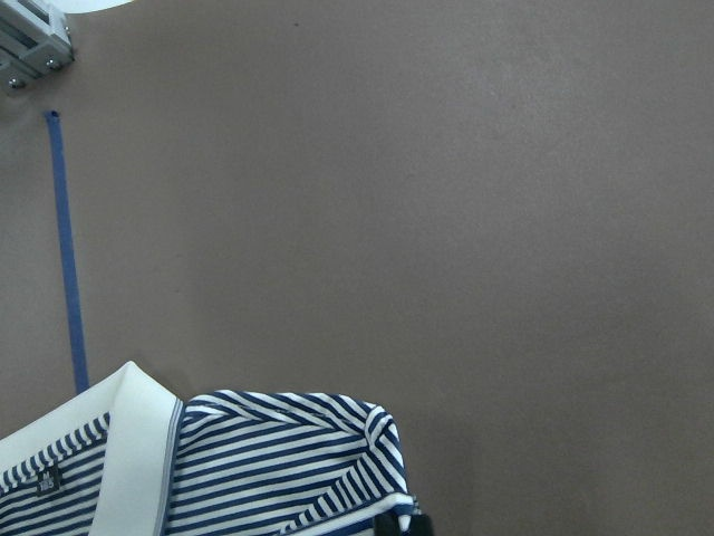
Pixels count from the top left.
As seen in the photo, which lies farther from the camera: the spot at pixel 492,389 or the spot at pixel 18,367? The spot at pixel 18,367 sits farther back.
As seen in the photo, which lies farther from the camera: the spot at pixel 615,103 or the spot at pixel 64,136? The spot at pixel 64,136 sits farther back.
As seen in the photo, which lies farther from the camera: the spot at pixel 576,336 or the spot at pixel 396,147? The spot at pixel 396,147 sits farther back.
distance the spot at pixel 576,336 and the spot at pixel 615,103 It comes to 11.8 cm.
